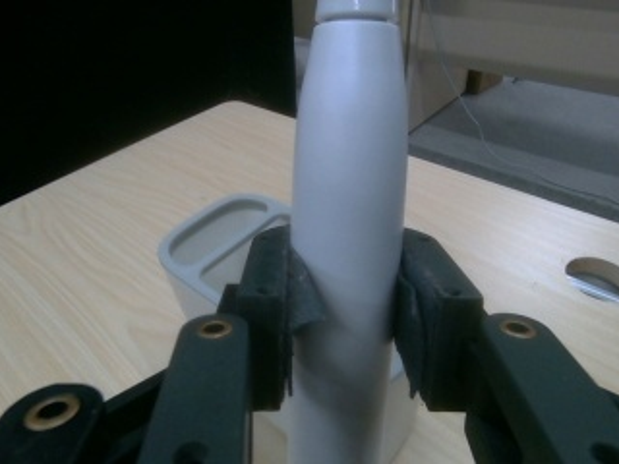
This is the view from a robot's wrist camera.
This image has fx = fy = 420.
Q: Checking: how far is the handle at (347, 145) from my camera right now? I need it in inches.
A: approximately 3.2 in
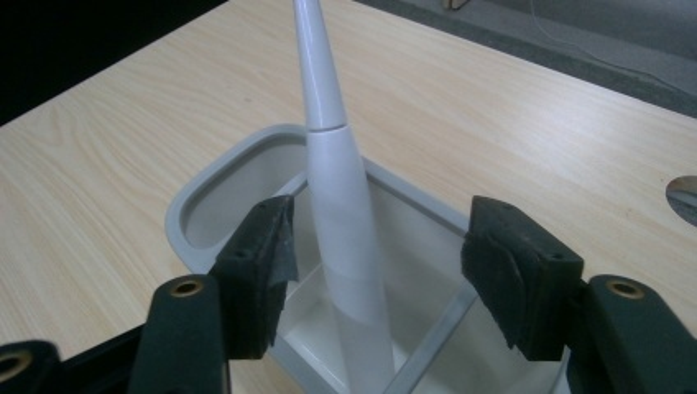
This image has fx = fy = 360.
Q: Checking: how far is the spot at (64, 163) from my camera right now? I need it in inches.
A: approximately 12.6 in
